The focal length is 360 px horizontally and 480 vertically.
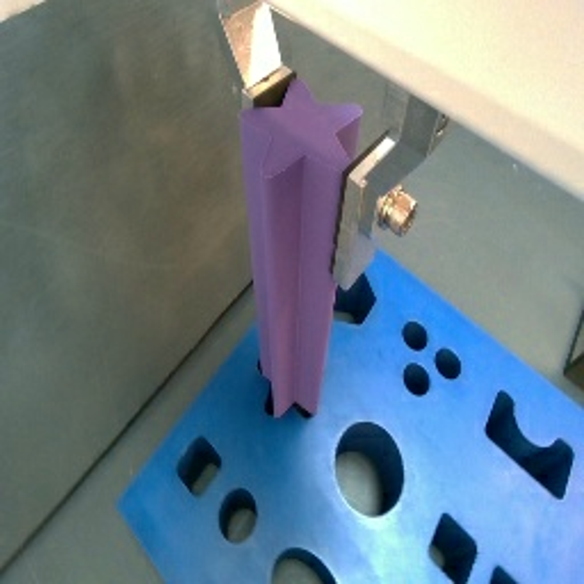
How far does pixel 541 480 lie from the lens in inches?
9.67

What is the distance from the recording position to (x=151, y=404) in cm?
28.4

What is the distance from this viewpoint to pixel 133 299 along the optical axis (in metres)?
0.265

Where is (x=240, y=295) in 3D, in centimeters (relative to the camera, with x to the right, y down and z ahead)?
(-4.1, 0.1, 33.1)

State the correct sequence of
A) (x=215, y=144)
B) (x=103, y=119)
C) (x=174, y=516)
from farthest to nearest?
(x=215, y=144), (x=103, y=119), (x=174, y=516)

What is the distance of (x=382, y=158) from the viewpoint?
10.6cm

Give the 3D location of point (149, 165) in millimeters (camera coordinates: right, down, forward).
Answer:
(-104, -75, 274)

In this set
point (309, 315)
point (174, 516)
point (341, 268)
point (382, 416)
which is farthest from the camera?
point (382, 416)

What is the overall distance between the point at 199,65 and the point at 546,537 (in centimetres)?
34.5

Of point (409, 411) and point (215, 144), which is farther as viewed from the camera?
point (215, 144)

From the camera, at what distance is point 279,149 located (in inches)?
4.62

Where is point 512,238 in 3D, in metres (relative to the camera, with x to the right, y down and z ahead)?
(0.239, -0.044, 0.372)

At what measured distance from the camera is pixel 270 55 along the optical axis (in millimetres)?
129

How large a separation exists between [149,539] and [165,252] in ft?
0.503

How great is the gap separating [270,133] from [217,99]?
210 millimetres

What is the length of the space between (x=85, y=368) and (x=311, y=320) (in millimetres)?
176

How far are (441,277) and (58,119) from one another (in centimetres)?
33.4

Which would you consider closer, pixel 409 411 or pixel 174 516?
pixel 174 516

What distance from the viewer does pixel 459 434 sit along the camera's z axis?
9.04 inches

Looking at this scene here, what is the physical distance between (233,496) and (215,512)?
0.016m

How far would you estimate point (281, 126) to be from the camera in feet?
0.399

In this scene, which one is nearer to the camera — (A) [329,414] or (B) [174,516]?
(B) [174,516]

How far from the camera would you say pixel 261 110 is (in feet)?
0.413
